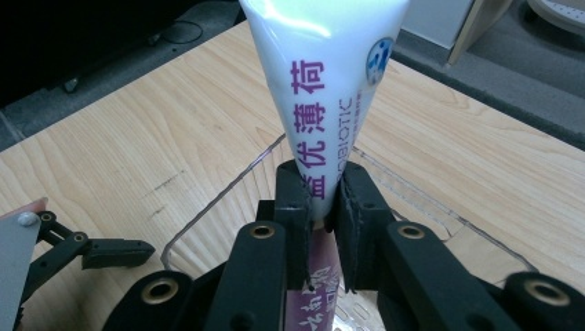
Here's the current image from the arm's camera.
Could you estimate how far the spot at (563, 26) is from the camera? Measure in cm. 127.3 centimetres
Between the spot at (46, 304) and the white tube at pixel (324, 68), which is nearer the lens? the white tube at pixel (324, 68)
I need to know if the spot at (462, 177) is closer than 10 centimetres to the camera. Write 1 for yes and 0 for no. 0
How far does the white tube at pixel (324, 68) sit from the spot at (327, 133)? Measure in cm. 1.7 centimetres
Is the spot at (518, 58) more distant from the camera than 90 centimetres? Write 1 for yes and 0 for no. 1
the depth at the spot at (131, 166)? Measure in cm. 27.5 centimetres
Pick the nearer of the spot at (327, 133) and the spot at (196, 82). the spot at (327, 133)
